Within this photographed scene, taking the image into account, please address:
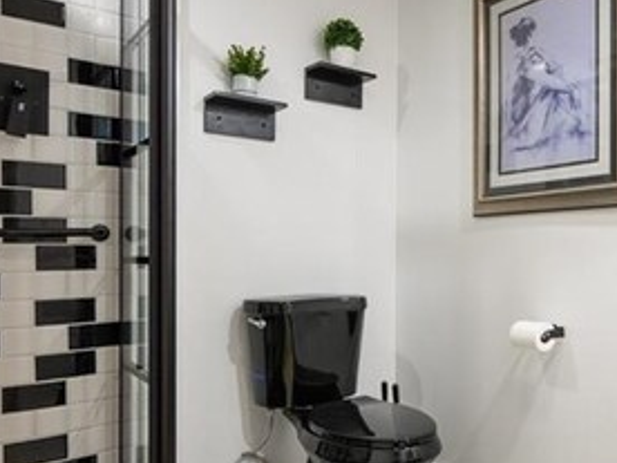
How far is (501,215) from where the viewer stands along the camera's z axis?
208cm

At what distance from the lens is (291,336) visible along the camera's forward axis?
2101 millimetres

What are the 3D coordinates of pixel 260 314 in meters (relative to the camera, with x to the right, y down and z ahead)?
(-0.14, 0.29, 2.14)

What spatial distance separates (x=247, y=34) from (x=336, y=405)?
1.36 metres

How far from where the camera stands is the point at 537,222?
76.1 inches

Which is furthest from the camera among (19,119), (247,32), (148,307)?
(247,32)

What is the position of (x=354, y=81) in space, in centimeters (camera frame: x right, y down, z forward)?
(21, -60, 253)

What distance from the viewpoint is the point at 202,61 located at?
7.51ft

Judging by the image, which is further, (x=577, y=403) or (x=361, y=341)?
(x=361, y=341)

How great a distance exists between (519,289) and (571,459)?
59cm

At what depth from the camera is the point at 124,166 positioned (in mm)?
2090

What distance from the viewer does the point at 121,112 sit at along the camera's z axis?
2.10 metres

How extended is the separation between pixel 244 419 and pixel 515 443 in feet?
3.22

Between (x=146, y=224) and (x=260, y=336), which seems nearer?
(x=146, y=224)

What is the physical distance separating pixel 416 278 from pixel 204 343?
2.81 feet

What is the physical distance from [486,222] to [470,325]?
39cm

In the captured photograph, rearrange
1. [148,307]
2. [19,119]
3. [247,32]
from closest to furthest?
[148,307], [19,119], [247,32]

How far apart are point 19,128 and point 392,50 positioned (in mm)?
1419

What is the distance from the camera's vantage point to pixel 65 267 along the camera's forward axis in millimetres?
2035

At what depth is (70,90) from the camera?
2.08 meters

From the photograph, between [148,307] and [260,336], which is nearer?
[148,307]

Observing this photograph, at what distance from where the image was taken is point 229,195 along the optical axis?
90.4 inches

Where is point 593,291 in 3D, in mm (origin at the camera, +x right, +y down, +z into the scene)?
(875, 183, 1707)
